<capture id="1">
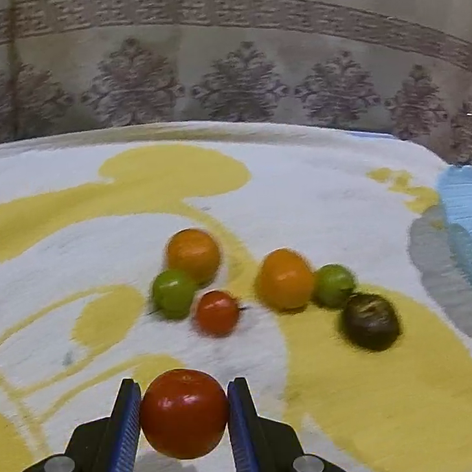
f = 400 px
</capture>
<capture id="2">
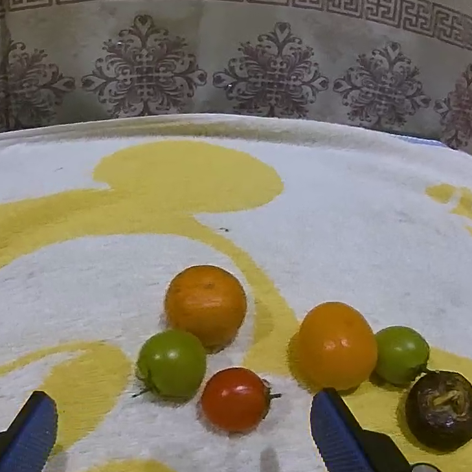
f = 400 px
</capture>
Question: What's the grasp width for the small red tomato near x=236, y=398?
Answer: around 0.028 m

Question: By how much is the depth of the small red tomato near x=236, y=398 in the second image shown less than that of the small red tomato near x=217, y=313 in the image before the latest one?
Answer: 0.083 m

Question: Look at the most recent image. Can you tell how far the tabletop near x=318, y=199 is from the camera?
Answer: around 0.290 m

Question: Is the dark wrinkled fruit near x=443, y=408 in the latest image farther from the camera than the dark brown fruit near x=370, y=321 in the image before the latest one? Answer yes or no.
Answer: no

